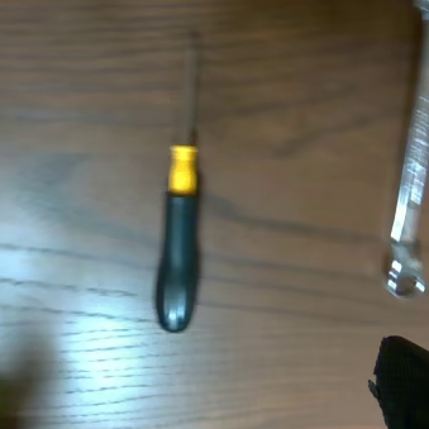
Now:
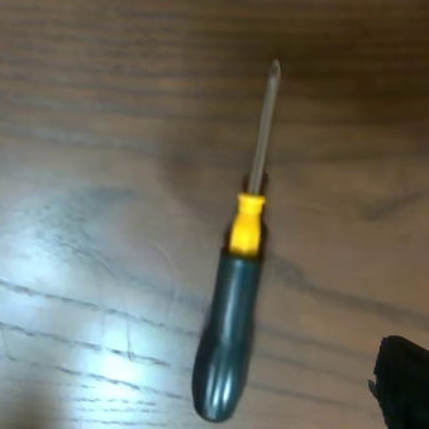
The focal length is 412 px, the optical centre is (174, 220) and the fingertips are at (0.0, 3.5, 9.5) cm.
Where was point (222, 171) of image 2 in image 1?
[159, 130]
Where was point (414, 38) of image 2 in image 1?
[298, 9]
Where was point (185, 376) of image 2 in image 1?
[149, 302]
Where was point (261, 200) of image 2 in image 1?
[192, 149]
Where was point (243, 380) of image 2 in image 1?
[194, 297]
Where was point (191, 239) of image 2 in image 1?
[141, 189]
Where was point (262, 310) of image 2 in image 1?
[204, 240]
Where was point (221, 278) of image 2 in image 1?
[168, 218]
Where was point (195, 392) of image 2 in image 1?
[158, 314]
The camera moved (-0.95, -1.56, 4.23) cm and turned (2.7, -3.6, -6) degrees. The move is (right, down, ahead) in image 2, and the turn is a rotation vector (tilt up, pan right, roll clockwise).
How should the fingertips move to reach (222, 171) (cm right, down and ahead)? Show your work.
In image 1: (159, 130)
Lens distortion: small
Corrected for the turn = (159, 130) rotated by (-2.7, 3.6, 6) degrees = (193, 150)
Disparity in x = 193 - 222 = -29 px
Pixels from centre = 193 - 174 = 19 px
Depth = (focal length · move right - pixels from centre · move ahead) / disparity = (412 · (-0.95) - 19 · 4.23) / (-29) = (-391.4 - 80.37) / (-29) = -471.77 / (-29) = 16.3 cm
Right of the camera = (x - centre x) · depth / focal length = (222 - 174) · 16.3 / 412 = 1.9 cm
Down from the camera = (y - centre y) · depth / focal length = (171 - 220) · 16.3 / 412 = -1.9 cm
From the fingertips = (right, down, depth) - fingertips = (1.9, -1.9, 16.3) - (0.0, 3.5, 9.5) = (1.9, -5.4, 6.8) cm
Between the fingers? no
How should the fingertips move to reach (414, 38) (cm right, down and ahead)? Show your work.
In image 1: (298, 9)
Lens distortion: small
Corrected for the turn = (298, 9) rotated by (-2.7, 3.6, 6) degrees = (344, 44)
Disparity in x = 344 - 414 = -70 px
Pixels from centre = 344 - 174 = 170 px
Depth = (focal length · move right - pixels from centre · move ahead) / disparity = (412 · (-0.95) - 170 · 4.23) / (-70) = (-391.4 - 719.1) / (-70) = -1110.5 / (-70) = 15.9 cm
Right of the camera ≈ 9.4 cm
Down from the camera ≈ -7.1 cm
From the fingertips = (right, down, depth) - fingertips = (9.4, -7.1, 15.9) - (0.0, 3.5, 9.5) = (9.4, -10.6, 6.4) cm
Between the fingers? no
